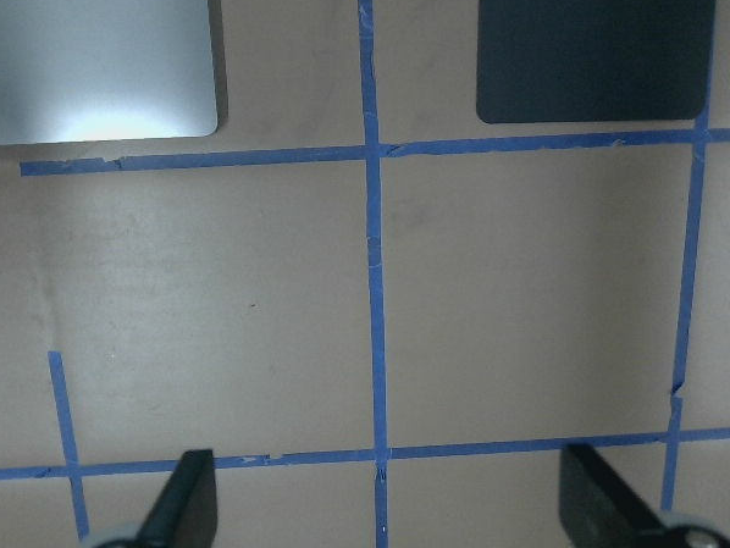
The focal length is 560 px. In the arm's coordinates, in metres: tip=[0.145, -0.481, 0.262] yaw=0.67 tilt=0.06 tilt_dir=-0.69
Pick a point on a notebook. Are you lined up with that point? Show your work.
Notebook: at (72, 61)
Where the gripper would land: (354, 278)
Error right in the picture ≈ -0.190 m
Error up in the picture ≈ 0.158 m
Picture right, in the arm's axes = (cos(yaw), sin(yaw)) = (cos(0.67), sin(0.67)) = (0.784, 0.621)
Picture up, in the arm's axes = (-sin(yaw), cos(yaw)) = (-0.621, 0.784)
Move = error right × picture right + error up × picture up = -0.190 × (0.784, 0.621) + 0.158 × (-0.621, 0.784) = (-0.247, 0.006) m
New position = tip + move = (0.145, -0.481) + (-0.247, 0.006) = (-0.102, -0.475) m
Distance to move = √((-0.247)² + 0.006²) = 0.247 m
Lined up (within 0.02 m)? 0.247 ≥ 0.02, so no
